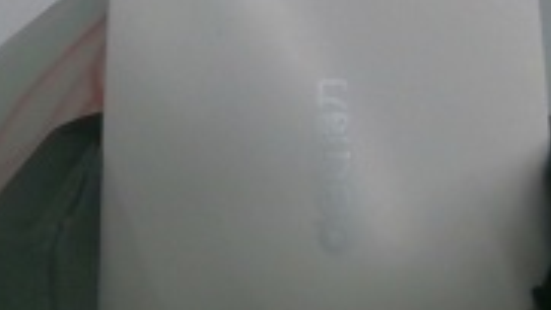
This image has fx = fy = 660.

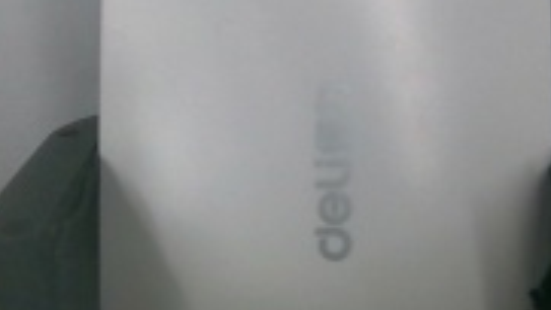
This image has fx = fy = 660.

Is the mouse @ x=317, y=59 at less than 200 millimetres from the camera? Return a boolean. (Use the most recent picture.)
true
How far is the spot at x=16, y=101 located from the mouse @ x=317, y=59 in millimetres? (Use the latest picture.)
83
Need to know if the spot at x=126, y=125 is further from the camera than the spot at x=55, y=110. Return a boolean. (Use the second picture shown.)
false
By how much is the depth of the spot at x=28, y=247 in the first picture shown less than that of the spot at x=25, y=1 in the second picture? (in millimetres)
78
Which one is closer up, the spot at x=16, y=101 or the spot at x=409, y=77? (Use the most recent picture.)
spot at x=409, y=77
